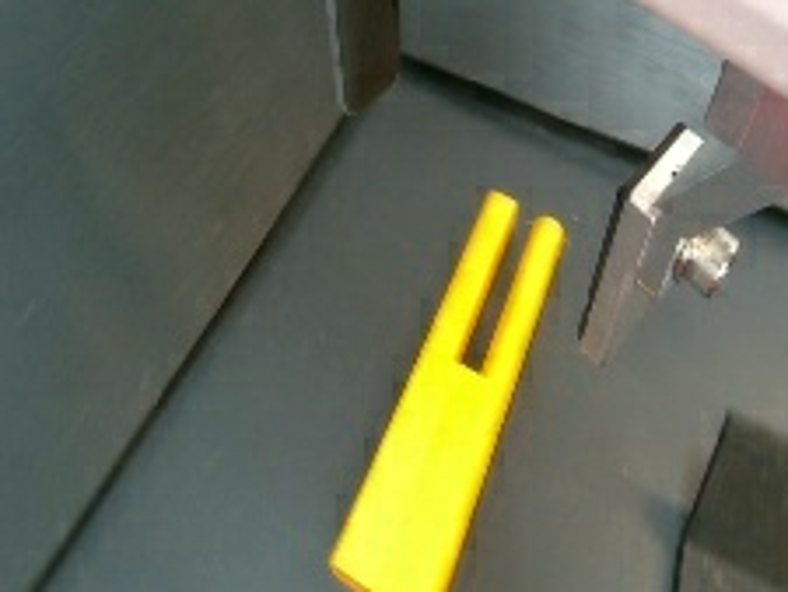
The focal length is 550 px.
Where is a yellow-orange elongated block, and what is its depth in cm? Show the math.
Position in the image: (401, 544)
Edge pixels: (404, 394), (500, 426)
Apparent size = sqrt((500 - 404)**2 + (426 - 394)**2) = 101 px
Real size ~ 3.9 cm
Distance from the camera = focal length * real size / apparent size = 550 * 3.9 / 101 = 21.2 cm
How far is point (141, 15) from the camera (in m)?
0.229
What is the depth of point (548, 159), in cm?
30.2
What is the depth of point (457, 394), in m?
0.221
